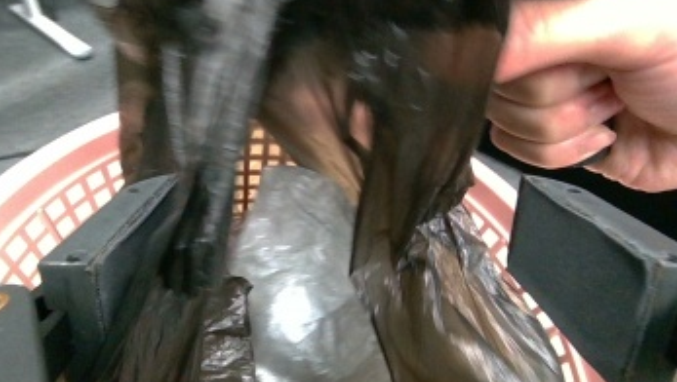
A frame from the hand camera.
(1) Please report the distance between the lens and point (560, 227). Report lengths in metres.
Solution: About 0.09 metres
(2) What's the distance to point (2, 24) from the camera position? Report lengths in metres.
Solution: About 1.72 metres
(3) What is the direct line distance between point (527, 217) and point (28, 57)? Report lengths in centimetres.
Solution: About 205 centimetres
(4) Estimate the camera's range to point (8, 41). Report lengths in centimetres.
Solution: About 165 centimetres
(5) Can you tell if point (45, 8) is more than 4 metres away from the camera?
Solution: No
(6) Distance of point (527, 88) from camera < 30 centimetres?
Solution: Yes
